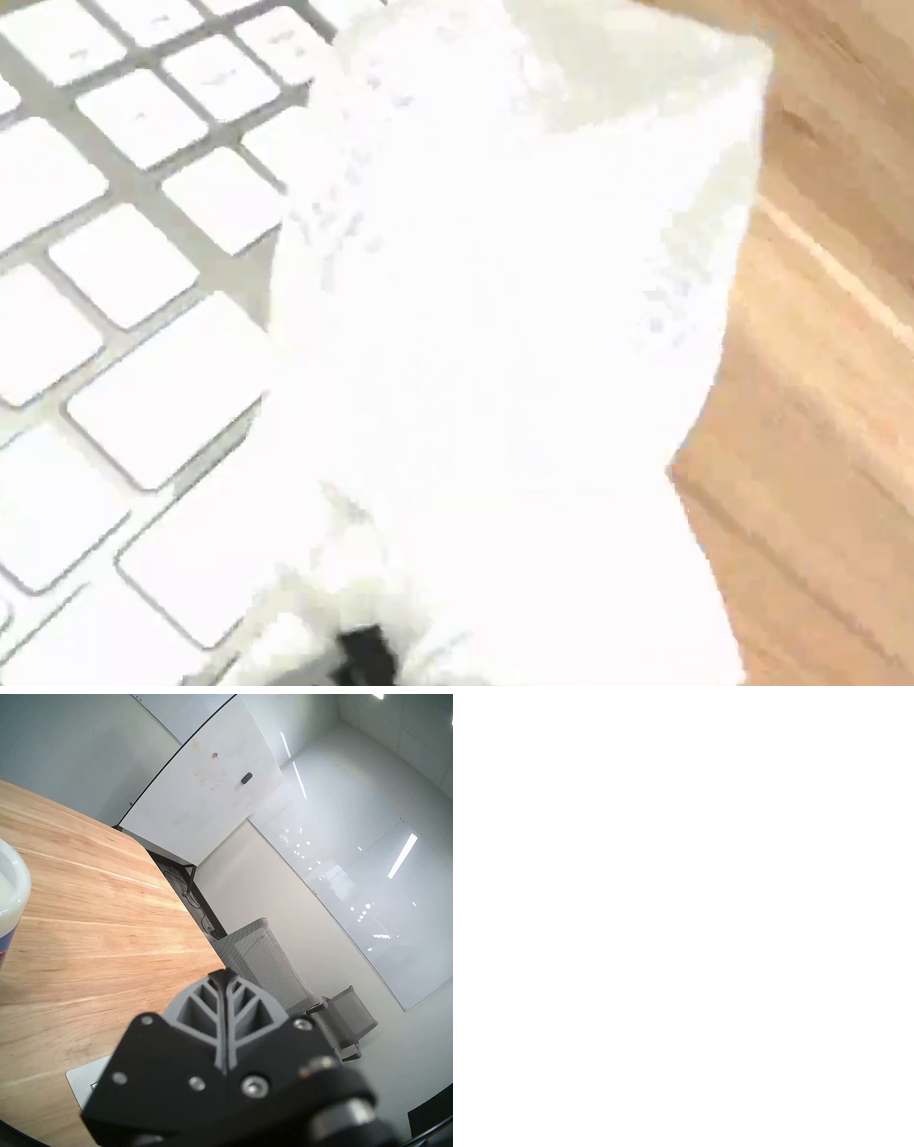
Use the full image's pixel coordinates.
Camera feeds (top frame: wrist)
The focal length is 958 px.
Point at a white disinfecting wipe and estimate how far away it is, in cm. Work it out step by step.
Pixel: (508, 299)
Edges: (277, 350), (716, 373)
Apparent size = √((716 - 277)² + (373 - 350)²) = 440 px
Physical size ≈ 6.2 cm
Depth = focal length · physical size / apparent size = 958 · 6.2 / 440 = 13.5 cm
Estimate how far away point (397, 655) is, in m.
0.116
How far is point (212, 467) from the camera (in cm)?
12.4
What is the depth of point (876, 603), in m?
0.180
